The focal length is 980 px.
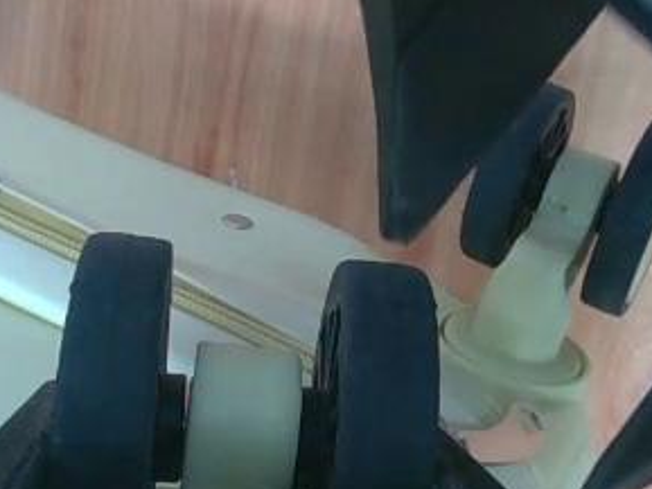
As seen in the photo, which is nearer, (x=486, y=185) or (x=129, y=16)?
(x=486, y=185)

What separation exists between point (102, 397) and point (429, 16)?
10.4 centimetres

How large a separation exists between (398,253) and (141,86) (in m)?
0.139

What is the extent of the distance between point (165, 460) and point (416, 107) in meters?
0.103

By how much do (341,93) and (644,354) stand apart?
0.157 m

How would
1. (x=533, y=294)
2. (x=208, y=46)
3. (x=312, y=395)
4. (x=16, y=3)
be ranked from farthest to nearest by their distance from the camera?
(x=16, y=3)
(x=208, y=46)
(x=533, y=294)
(x=312, y=395)

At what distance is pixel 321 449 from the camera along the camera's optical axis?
0.128m

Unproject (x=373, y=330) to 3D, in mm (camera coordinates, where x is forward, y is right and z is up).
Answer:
(124, 6, -11)

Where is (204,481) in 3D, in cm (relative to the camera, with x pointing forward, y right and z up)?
(12.4, -1.6, -3.1)

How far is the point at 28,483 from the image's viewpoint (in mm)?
105

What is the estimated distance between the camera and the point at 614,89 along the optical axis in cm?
36.6

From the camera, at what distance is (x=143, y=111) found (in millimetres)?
439

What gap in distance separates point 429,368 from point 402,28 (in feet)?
0.269

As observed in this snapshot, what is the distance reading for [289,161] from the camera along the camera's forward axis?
41.7 cm

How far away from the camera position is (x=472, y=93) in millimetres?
212

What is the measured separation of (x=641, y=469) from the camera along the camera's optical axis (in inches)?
7.02

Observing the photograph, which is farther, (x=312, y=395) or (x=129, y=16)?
(x=129, y=16)

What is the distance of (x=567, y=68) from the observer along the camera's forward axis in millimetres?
372

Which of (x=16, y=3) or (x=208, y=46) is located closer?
(x=208, y=46)

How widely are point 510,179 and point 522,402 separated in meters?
0.059

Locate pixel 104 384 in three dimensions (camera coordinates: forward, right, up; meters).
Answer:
(0.115, -0.027, -0.017)

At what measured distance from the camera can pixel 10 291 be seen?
0.216 meters

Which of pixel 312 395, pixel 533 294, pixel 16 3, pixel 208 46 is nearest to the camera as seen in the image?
pixel 312 395
